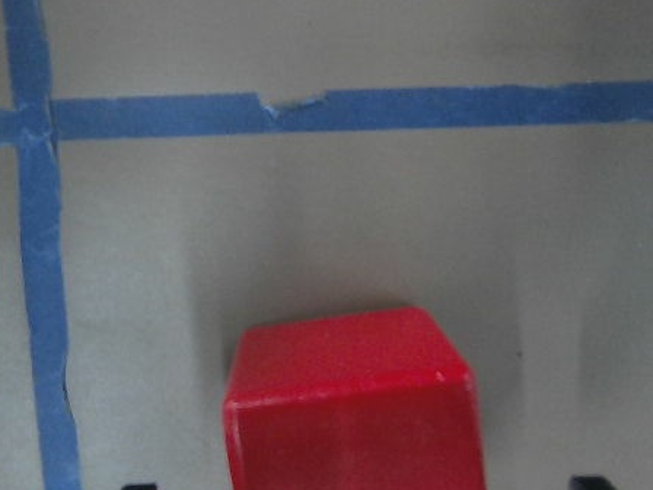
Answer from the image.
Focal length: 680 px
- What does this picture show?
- A red block-like object sits on a greyish-beige surface marked with crossing strips of blue tape.
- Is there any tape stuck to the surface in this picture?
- Yes, strips of tape are stuck to the surface.
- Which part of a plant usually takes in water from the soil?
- The roots usually take in water from the soil.
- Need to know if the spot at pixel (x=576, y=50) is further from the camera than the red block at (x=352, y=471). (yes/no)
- yes
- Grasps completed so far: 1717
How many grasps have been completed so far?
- 1717 grasps
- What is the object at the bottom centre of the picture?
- It is a red, block-like object with a smooth, slightly shiny surface.
